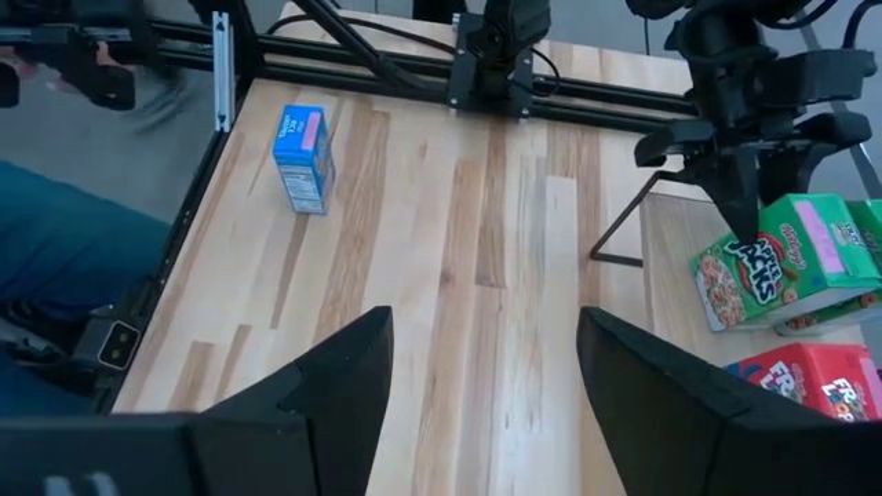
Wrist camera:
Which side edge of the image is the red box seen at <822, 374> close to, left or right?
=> right
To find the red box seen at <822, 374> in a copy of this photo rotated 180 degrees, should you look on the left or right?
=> left
